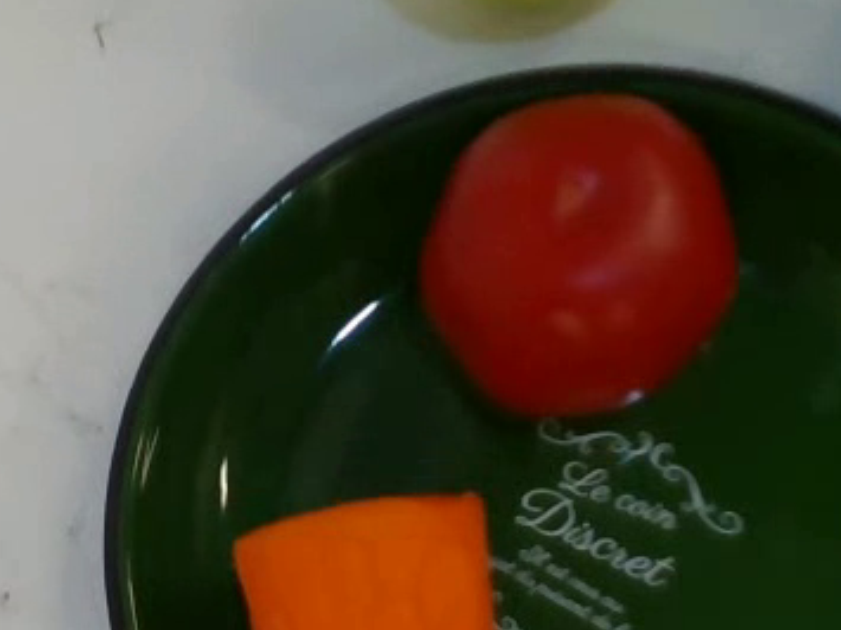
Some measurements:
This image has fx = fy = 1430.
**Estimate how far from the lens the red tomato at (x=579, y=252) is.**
31.0cm

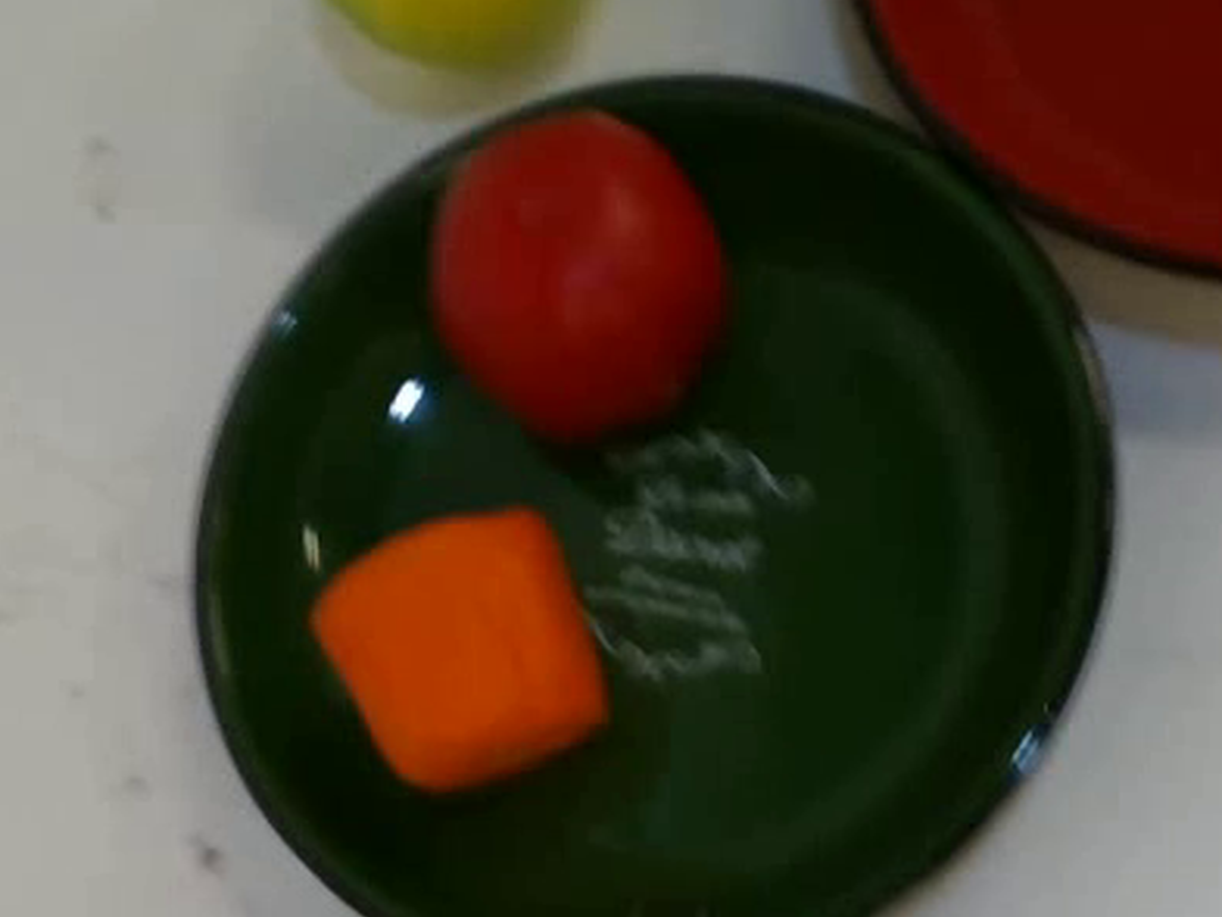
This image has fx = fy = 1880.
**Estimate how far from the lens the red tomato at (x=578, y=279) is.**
42.8cm

